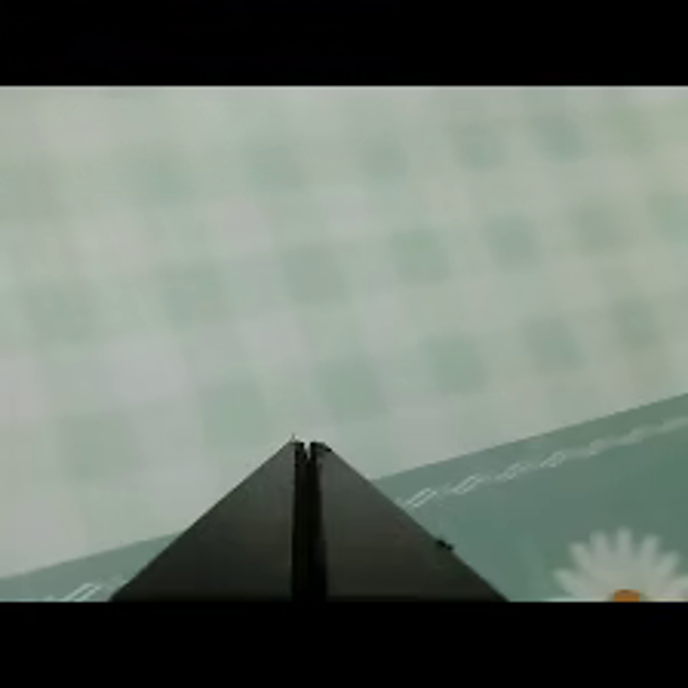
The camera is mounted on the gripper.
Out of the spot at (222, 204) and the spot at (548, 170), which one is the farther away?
the spot at (548, 170)
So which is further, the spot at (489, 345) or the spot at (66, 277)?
the spot at (489, 345)
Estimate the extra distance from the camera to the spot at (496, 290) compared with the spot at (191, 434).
~9.4 cm
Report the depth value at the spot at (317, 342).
~46.4 cm
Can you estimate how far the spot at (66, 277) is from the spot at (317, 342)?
~15.4 cm
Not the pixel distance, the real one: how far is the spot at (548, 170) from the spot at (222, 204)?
~26.1 cm
